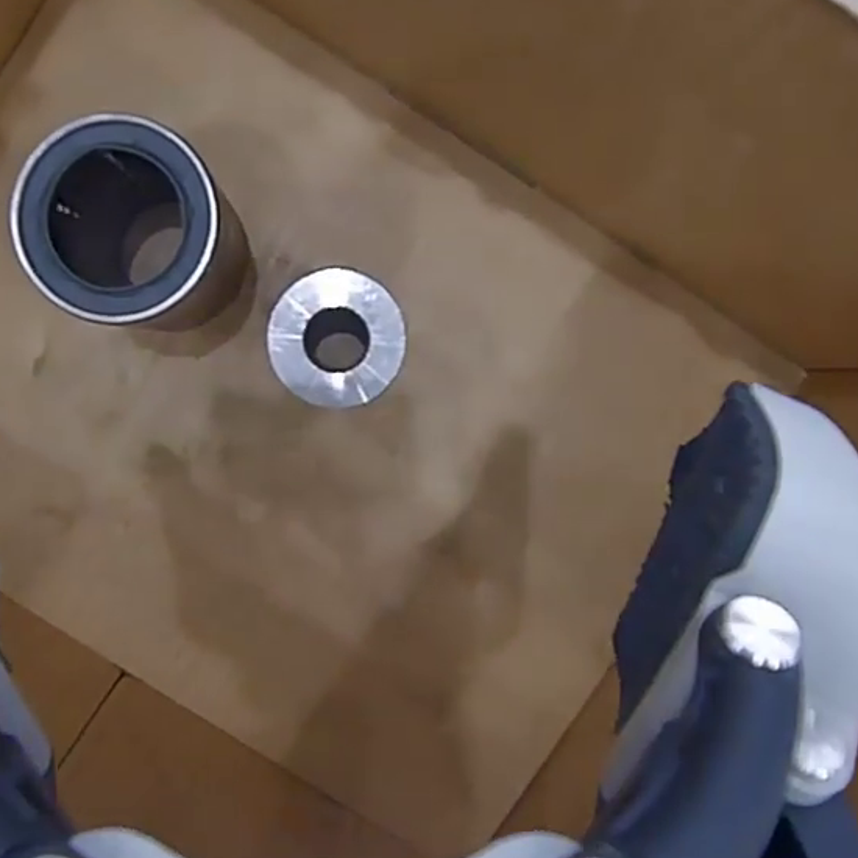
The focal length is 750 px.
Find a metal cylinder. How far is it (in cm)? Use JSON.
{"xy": [122, 228], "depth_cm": 22.9}
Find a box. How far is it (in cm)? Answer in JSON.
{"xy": [649, 131], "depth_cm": 17.2}
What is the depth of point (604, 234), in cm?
24.5
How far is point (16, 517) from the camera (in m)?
0.25
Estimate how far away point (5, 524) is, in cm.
25.2
